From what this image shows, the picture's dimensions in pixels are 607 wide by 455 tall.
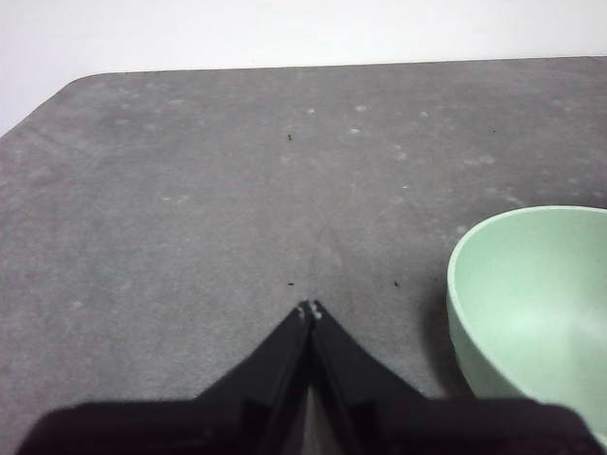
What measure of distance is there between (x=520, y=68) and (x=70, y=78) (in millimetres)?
737

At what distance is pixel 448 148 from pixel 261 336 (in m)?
0.31

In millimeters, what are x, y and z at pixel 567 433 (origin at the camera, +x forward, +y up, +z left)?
(52, -25, -32)

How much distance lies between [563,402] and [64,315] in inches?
11.83

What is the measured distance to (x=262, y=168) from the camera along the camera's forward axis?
17.81 inches

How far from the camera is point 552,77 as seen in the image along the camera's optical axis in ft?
2.14

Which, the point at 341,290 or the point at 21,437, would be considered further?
the point at 341,290

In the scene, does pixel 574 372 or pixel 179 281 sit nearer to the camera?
pixel 574 372

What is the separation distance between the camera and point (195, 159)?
0.47 m

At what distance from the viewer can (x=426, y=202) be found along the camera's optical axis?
1.276ft

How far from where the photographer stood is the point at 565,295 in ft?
0.83

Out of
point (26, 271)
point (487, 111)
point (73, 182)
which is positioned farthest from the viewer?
point (487, 111)

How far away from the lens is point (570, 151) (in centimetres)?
45.8

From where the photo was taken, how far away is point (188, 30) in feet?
2.33

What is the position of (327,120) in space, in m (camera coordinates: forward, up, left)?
(0.552, 0.136, -0.030)

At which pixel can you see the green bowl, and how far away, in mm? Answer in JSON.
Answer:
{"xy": [534, 305], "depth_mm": 254}

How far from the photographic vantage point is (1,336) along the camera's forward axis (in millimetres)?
283

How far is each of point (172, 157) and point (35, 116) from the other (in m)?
0.26
